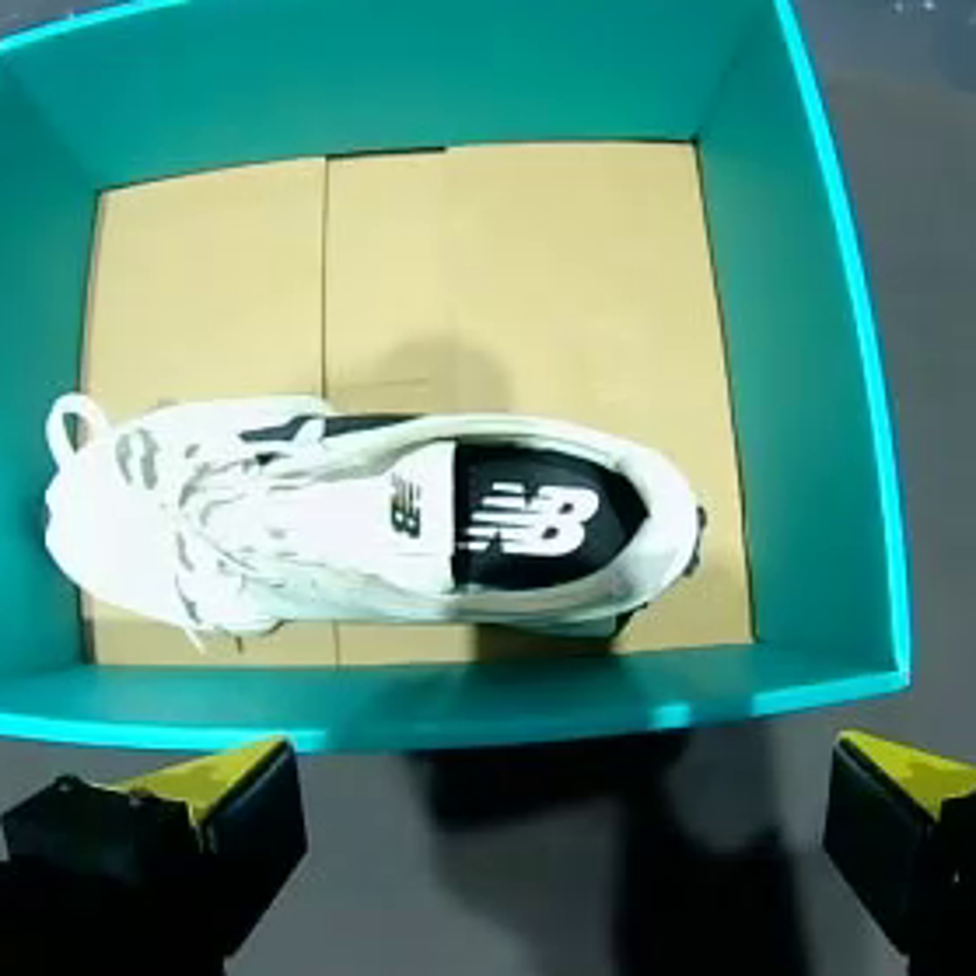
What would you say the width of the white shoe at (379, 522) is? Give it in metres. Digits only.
0.076
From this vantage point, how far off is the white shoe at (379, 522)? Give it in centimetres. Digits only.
25.3
